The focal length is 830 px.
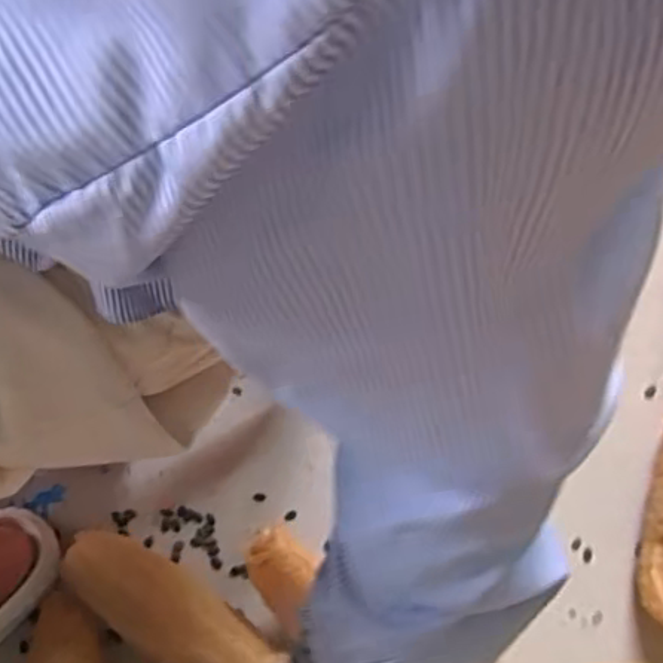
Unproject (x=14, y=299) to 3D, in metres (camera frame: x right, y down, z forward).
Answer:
(-0.138, -0.014, 0.349)

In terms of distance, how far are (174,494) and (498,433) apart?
1.645ft

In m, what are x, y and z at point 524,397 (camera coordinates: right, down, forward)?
(0.056, 0.022, 0.264)

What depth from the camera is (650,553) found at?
78.7cm

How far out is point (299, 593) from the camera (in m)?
0.659

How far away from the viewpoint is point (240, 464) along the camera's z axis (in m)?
0.758

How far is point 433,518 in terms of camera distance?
1.172 feet

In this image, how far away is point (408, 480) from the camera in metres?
0.356

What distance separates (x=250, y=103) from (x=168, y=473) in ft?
2.086

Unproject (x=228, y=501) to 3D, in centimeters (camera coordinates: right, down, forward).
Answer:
(-9.5, 15.7, 74.4)

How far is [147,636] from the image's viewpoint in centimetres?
62.0

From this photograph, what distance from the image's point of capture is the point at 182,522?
28.83 inches

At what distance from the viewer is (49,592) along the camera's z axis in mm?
665

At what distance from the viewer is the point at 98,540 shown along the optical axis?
656 millimetres
